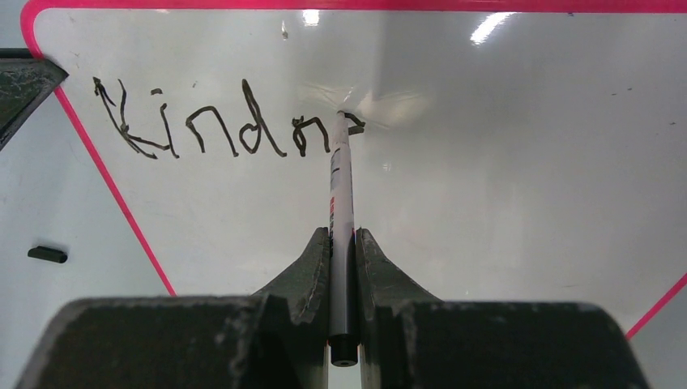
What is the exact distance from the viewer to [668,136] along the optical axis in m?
0.180

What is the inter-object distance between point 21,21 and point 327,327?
222mm

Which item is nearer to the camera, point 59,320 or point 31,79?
point 59,320

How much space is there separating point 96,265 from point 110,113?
0.913ft

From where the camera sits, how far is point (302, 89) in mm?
185

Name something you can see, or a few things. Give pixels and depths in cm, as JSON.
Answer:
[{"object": "whiteboard", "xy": [502, 162], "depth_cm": 20.1}, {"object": "marker", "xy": [342, 185], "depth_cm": 15.3}]

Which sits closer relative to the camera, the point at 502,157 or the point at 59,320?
the point at 59,320

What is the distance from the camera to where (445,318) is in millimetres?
33

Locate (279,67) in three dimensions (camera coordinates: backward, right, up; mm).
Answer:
(-179, -35, 66)

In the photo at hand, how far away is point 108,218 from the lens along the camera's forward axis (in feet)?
1.337

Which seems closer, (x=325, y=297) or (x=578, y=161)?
(x=325, y=297)

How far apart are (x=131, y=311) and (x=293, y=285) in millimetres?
54

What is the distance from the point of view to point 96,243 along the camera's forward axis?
0.405 meters

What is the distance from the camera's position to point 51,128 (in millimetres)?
428

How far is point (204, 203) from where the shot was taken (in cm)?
24.8

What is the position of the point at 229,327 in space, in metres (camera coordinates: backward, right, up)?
(-0.034, -0.011, -0.013)

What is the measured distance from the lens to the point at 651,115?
0.174 meters

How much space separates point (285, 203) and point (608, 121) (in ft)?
0.629
